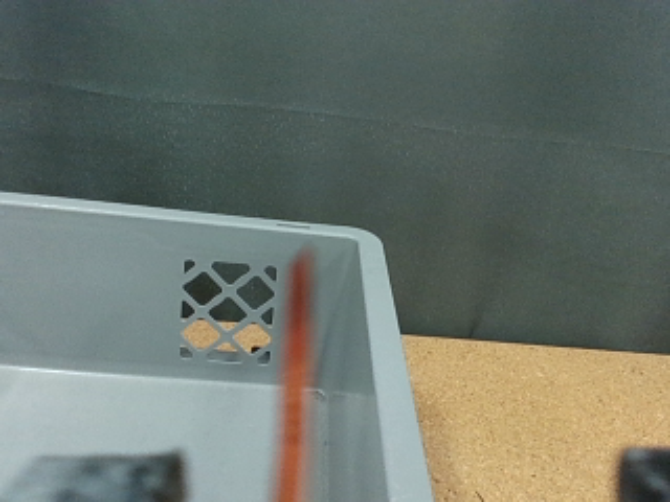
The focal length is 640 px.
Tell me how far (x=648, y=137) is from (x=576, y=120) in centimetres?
6.6

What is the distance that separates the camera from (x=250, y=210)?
561mm

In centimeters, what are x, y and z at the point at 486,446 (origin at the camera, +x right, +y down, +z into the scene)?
(10.7, 15.0, 49.0)

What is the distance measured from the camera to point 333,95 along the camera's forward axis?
0.524 metres

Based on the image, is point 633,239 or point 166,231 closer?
point 166,231

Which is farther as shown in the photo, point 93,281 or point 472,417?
point 472,417

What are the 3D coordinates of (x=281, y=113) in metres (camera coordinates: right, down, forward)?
(-0.053, -0.112, 0.527)

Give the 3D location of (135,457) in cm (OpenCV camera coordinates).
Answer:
(-12.2, 12.0, 37.2)

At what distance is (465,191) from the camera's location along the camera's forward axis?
566 mm

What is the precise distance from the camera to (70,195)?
547 millimetres

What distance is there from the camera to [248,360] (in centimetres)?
43.9

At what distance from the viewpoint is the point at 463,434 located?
500mm

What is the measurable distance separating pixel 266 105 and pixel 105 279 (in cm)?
19.8

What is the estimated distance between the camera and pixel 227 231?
400mm

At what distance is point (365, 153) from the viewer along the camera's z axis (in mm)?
546

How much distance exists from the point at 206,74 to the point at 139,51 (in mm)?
52

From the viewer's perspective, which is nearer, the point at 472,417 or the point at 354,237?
the point at 354,237

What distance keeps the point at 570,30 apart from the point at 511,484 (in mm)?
351

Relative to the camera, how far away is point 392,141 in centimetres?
54.2

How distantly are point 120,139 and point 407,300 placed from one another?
0.292m

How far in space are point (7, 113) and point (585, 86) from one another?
0.470m
